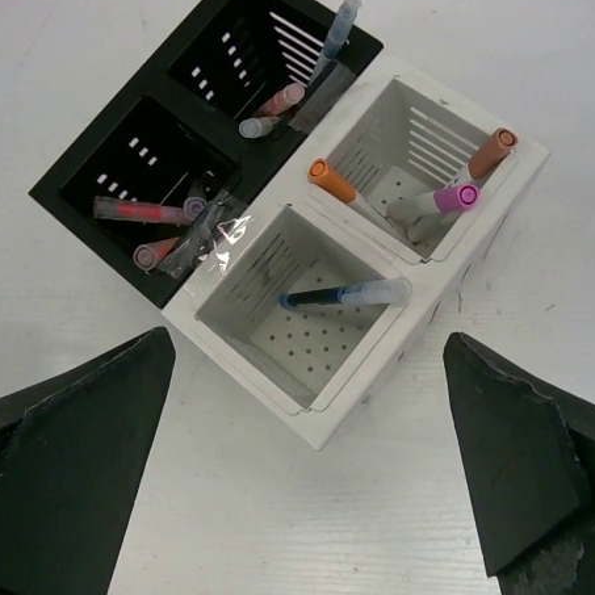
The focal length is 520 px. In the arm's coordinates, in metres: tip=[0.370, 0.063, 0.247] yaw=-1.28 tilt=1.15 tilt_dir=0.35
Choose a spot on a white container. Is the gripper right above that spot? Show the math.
White container: at (382, 351)
Where the gripper would land: (342, 374)
Error right in the image ~ 0.019 m
Error up in the image ~ 0.011 m
Image right, in the arm's axes = (cos(yaw), sin(yaw)) = (cos(-1.28), sin(-1.28)) = (0.287, -0.958)
Image up, in the arm's axes = (-sin(yaw), cos(yaw)) = (0.958, 0.287)
Move = error right * image right + error up * image up = 0.019 * (0.287, -0.958) + 0.011 * (0.958, 0.287) = (0.016, -0.015) m
Target = tip + move = (0.370, 0.063) + (0.016, -0.015) = (0.386, 0.048) m
Distance to move = sqrt(0.016**2 + (-0.015)**2) = 0.022 m
Lined up (within 0.02 m)? 0.022 >= 0.02, so no
